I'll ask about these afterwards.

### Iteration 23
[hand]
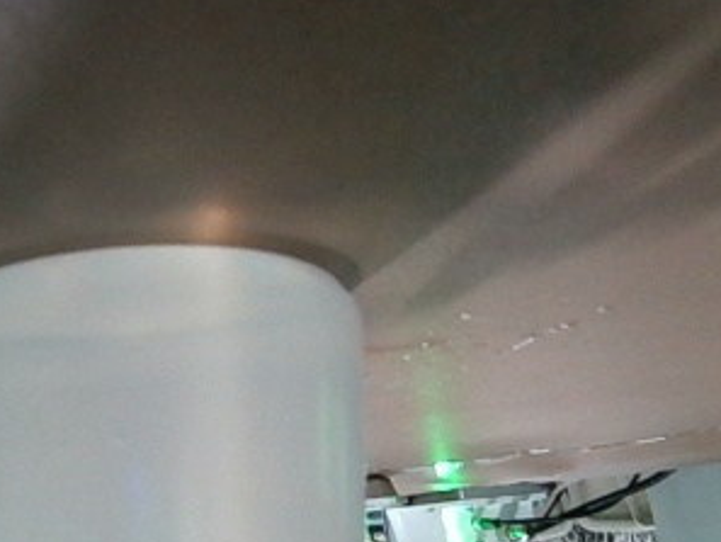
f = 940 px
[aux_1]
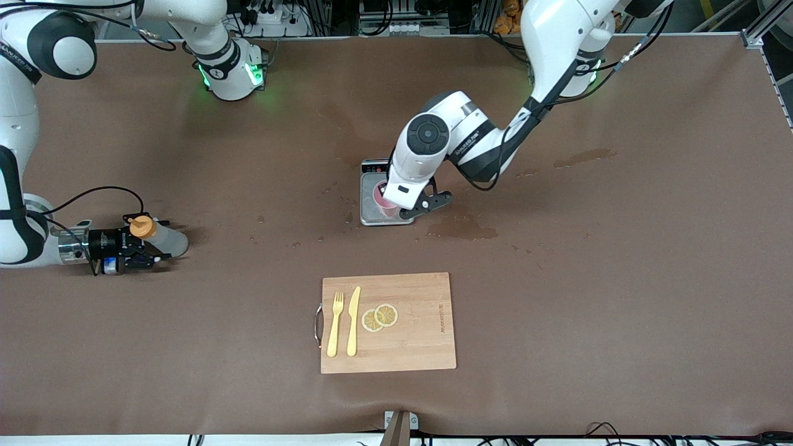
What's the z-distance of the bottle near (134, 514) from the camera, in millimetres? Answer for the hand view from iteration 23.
about 113 millimetres
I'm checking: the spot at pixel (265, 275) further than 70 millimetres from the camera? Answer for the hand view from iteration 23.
yes

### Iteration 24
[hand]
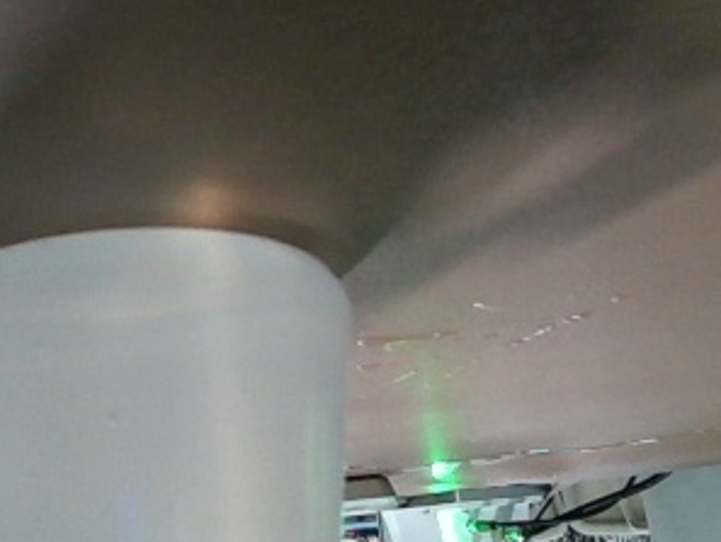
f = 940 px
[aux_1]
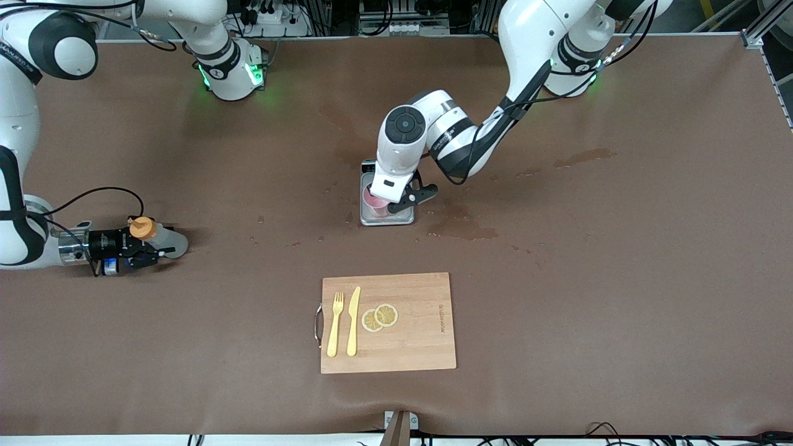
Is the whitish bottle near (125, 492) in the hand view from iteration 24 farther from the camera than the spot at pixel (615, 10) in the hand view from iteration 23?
yes

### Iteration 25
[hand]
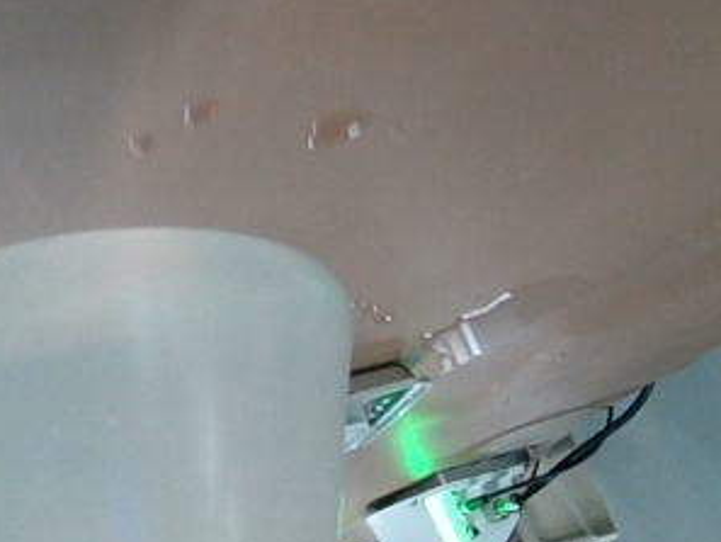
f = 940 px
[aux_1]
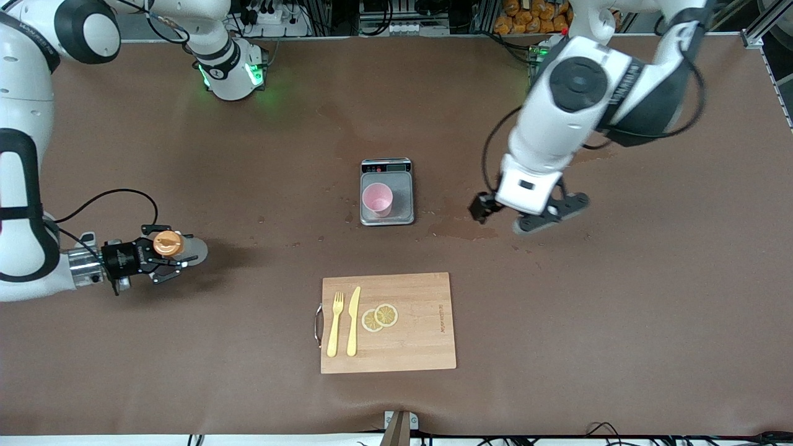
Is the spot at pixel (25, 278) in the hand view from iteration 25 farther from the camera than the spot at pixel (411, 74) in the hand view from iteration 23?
yes
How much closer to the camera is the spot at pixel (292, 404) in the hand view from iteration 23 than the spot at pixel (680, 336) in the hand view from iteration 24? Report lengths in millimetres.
135 millimetres
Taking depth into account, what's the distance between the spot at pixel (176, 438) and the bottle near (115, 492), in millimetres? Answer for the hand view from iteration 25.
about 10 millimetres
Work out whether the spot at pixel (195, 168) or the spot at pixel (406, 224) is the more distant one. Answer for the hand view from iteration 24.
the spot at pixel (406, 224)
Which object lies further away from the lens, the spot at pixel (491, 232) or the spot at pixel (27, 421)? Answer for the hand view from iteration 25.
the spot at pixel (491, 232)
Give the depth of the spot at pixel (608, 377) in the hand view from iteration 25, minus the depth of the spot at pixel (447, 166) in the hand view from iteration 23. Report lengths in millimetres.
921 millimetres
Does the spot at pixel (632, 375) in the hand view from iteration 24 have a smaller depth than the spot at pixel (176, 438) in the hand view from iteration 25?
no
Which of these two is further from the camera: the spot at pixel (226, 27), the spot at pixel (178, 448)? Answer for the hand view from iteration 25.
the spot at pixel (226, 27)
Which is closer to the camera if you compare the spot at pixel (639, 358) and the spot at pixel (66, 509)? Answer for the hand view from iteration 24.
the spot at pixel (66, 509)
